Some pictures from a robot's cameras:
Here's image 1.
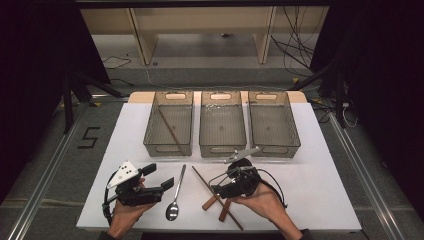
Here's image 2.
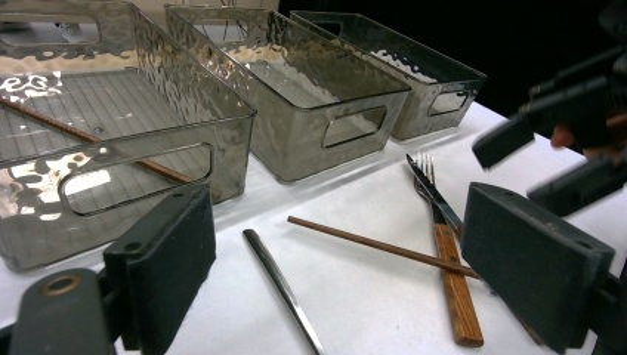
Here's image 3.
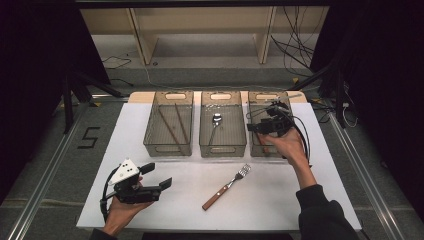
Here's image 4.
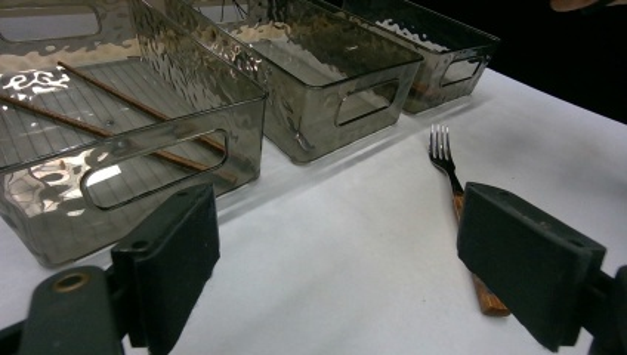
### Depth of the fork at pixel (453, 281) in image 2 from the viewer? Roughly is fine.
~23 centimetres

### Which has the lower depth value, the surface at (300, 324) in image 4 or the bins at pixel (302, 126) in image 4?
The surface at (300, 324) in image 4

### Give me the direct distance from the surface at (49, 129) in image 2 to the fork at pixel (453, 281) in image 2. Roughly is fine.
~35 centimetres

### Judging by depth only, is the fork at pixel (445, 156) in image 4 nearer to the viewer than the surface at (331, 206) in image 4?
No

